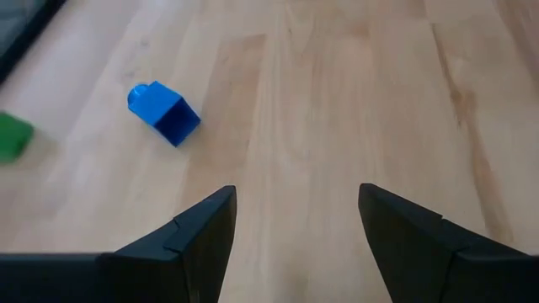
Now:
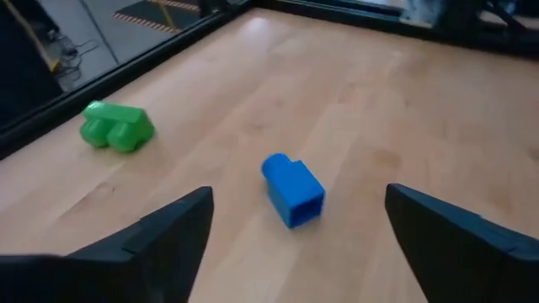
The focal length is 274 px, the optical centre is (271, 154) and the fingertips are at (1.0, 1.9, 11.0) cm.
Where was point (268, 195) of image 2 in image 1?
[150, 128]
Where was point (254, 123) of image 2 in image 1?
[125, 72]
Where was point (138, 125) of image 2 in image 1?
[6, 132]
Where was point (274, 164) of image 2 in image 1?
[134, 96]
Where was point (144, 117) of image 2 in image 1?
[12, 120]
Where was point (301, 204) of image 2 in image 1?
[163, 119]
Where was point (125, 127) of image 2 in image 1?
out of view
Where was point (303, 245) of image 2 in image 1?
[191, 154]
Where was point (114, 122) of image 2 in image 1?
out of view
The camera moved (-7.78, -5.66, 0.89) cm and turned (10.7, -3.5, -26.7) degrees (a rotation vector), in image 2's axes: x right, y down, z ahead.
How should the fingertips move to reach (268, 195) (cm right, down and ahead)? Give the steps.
In image 1: (150, 128)
Lens distortion: small
Corrected for the turn = (150, 128) rotated by (-10.7, 3.5, 26.7) degrees = (183, 132)
Disparity in x = 183 - 268 = -85 px
Pixels from centre = 183 - 271 = -88 px
Depth = (focal length * move right - pixels from centre * move ahead) / disparity = (274 * (-7.78) - (-88) * 0.89) / (-85) = (-2131.72 - (-78.32)) / (-85) = -2053.4 / (-85) = 24.2 cm
Right of the camera = (x - centre x) * depth / focal length = (268 - 271) * 24.2 / 274 = -0.3 cm
Down from the camera = (y - centre y) * depth / focal length = (195 - 154) * 24.2 / 274 = 3.6 cm
Offset = (right, down, depth) - fingertips = (-0.3, 3.6, 24.2) - (1.0, 1.9, 11.0) = (-1.3, 1.7, 13.2) cm
Between the fingers? no
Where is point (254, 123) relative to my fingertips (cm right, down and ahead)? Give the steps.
In image 1: (125, 72)
Lens distortion: small
Corrected for the turn = (125, 72) rotated by (-10.7, 3.5, 26.7) degrees = (189, 77)
Disparity in x = 189 - 254 = -65 px
Pixels from centre = 189 - 271 = -82 px
Depth = (focal length * move right - pixels from centre * move ahead) / disparity = (274 * (-7.78) - (-82) * 0.89) / (-65) = (-2131.72 - (-72.98)) / (-65) = -2058.74 / (-65) = 31.7 cm
Right of the camera = (x - centre x) * depth / focal length = (254 - 271) * 31.7 / 274 = -2.0 cm
Down from the camera = (y - centre y) * depth / focal length = (123 - 154) * 31.7 / 274 = -3.6 cm
Offset = (right, down, depth) - fingertips = (-2.0, -3.6, 31.7) - (1.0, 1.9, 11.0) = (-3.0, -5.5, 20.7) cm
Between the fingers? no
